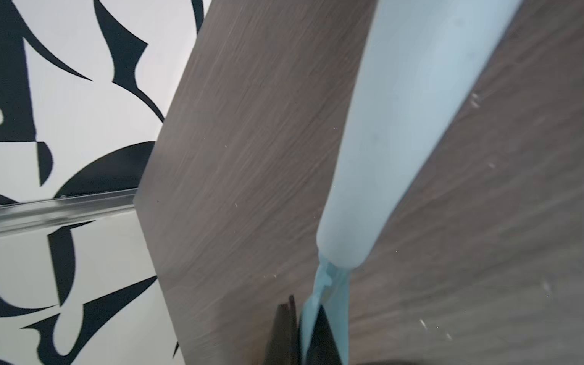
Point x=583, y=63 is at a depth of ninety millimetres.
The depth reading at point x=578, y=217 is ninety-six millimetres.
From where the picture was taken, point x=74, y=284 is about four hundred twenty-six millimetres away.
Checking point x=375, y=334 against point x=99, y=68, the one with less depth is point x=375, y=334.
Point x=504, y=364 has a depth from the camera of one hundred seventeen millimetres.
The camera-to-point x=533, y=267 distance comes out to one hundred six millimetres.
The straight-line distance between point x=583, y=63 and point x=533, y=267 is seventy-five millimetres.
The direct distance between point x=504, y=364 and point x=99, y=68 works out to three hundred ninety millimetres.
